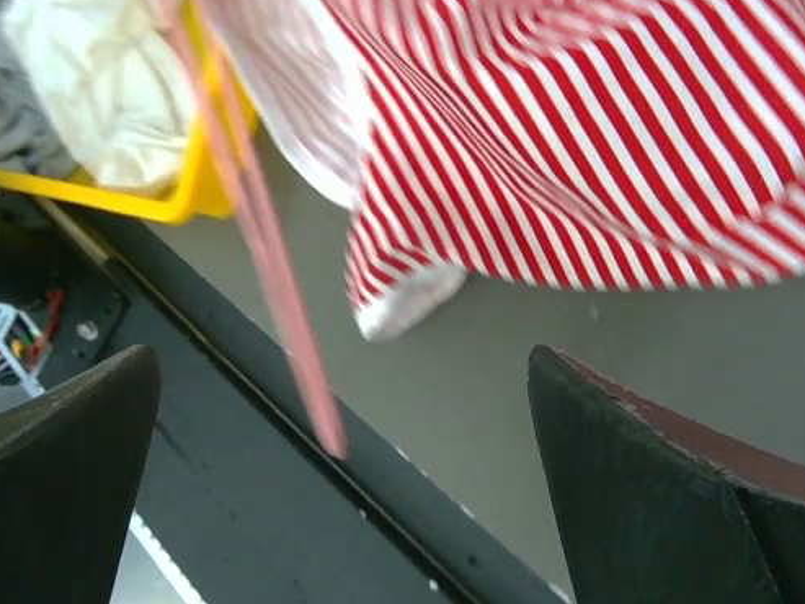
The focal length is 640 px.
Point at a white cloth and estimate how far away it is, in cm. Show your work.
Position in the image: (82, 28)
Edge pixels: (40, 97), (160, 35)
Apparent span = √((160 - 40)² + (97 - 35)²) = 135 px
True span ≈ 10.5 cm
Distance from the camera = focal length · true span / apparent span = 640 · 10.5 / 135 = 49.8 cm
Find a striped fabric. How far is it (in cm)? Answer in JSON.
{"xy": [622, 71], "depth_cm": 24.3}
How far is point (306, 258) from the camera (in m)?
0.403
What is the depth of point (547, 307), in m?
0.329
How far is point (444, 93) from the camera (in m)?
0.271
